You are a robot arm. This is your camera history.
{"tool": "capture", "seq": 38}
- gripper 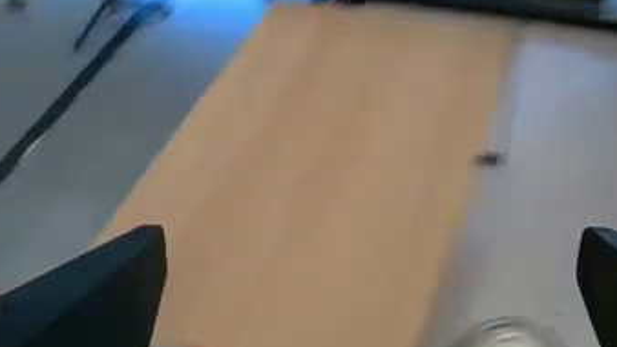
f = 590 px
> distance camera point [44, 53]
About 2252mm
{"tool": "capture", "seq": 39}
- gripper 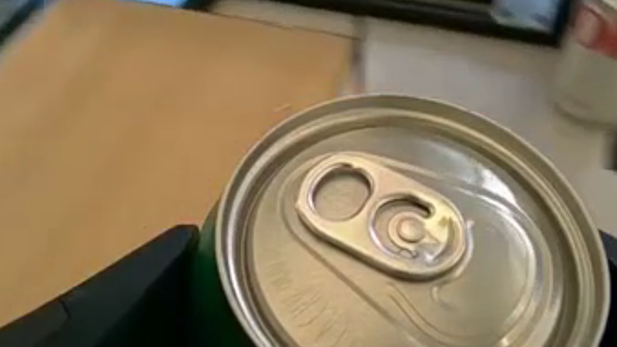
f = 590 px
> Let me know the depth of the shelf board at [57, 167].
About 277mm
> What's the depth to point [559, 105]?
About 480mm
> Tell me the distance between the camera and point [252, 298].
About 76mm
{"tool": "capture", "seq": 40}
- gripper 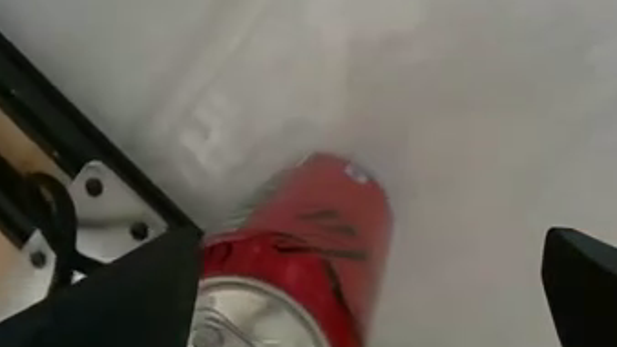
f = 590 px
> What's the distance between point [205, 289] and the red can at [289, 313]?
About 23mm
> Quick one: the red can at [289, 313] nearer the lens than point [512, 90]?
Yes
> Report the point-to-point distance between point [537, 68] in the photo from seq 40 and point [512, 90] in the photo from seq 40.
About 13mm
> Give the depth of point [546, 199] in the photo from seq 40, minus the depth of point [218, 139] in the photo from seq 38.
-136mm
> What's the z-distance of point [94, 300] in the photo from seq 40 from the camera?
About 76mm
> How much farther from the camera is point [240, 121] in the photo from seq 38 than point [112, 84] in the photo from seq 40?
120mm
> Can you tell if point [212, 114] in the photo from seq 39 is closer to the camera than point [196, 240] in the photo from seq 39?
No
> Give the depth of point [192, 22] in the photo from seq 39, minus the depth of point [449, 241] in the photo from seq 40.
71mm
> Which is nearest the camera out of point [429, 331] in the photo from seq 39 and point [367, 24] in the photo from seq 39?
Point [429, 331] in the photo from seq 39
